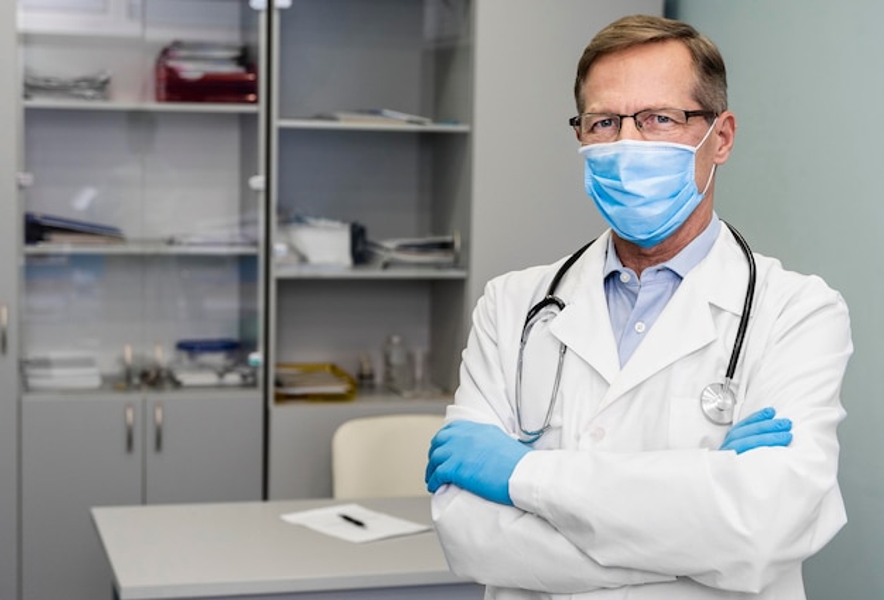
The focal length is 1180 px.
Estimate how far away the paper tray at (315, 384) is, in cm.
401.6
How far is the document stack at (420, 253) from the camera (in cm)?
405.9
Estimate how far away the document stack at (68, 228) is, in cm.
385.7
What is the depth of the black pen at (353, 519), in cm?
290.3
